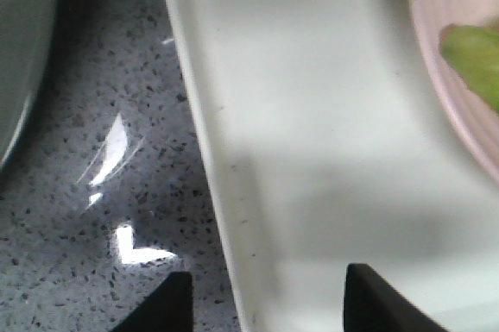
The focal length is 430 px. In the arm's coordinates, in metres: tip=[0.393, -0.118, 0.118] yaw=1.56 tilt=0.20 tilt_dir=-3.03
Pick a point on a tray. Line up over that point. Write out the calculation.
Tray: at (337, 161)
Where the gripper would land: (264, 259)
Gap right in the image ~ 0.024 m
Gap up in the image ~ 0.035 m
Image right, in the arm's axes = (cos(yaw), sin(yaw)) = (cos(1.56), sin(1.56)) = (0.011, 1.000)
Image up, in the arm's axes = (-sin(yaw), cos(yaw)) = (-1.000, 0.011)
Move = gap right * image right + gap up * image up = 0.024 * (0.011, 1.000) + 0.035 * (-1.000, 0.011) = (-0.035, 0.024) m
New position = tip + move = (0.393, -0.118) + (-0.035, 0.024) = (0.358, -0.094) m
Length of the move = sqrt((-0.035)**2 + 0.024**2) = 0.042 m
Lined up before the move (within 0.02 m)? 0.042 >= 0.02, so no
